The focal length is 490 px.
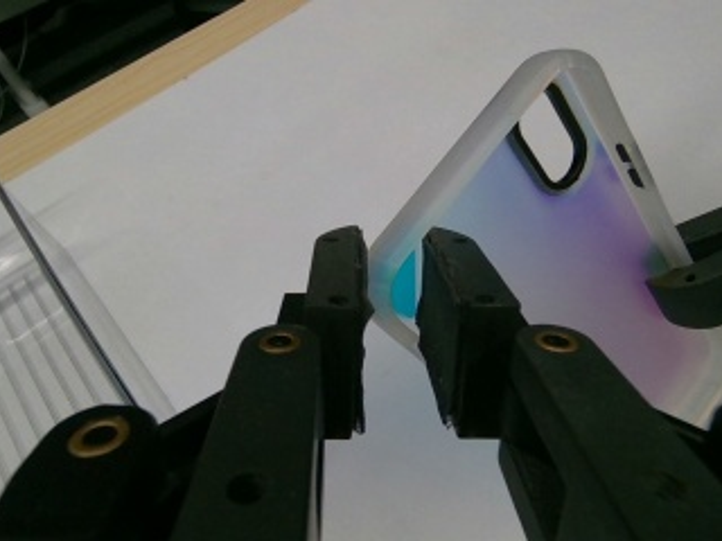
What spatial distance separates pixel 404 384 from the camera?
23.8 cm

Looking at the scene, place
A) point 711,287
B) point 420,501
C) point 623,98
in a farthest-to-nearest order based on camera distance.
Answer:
point 623,98, point 420,501, point 711,287

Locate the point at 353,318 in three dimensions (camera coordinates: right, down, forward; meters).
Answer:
(-0.001, 0.008, 0.081)

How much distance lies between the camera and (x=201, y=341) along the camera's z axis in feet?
0.859

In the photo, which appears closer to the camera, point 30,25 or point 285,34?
point 285,34

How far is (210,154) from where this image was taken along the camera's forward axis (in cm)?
34.6

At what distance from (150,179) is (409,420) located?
241 mm

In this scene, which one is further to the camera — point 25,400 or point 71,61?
point 71,61

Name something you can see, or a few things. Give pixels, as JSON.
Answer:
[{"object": "case", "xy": [560, 260]}]

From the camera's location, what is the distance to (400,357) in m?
0.246

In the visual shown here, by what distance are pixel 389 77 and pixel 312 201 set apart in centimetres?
13.2

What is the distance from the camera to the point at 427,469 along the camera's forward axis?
21.5cm

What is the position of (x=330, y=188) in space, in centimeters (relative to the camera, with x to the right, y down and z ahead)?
(-2.0, -5.3, 31.6)

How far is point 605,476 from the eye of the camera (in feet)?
0.161

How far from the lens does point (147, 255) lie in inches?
11.76

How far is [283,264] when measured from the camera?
0.936 feet

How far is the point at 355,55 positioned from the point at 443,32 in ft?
0.247

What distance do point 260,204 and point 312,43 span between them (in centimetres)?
17.7
